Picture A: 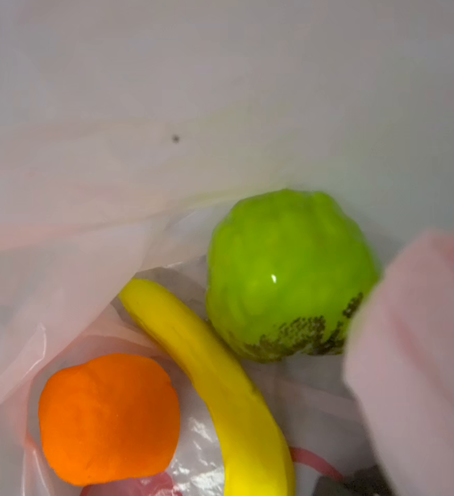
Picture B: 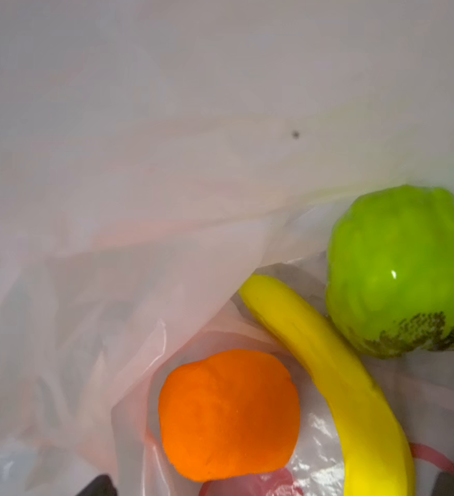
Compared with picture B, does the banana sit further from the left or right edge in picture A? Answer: Right
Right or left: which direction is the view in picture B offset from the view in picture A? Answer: Left
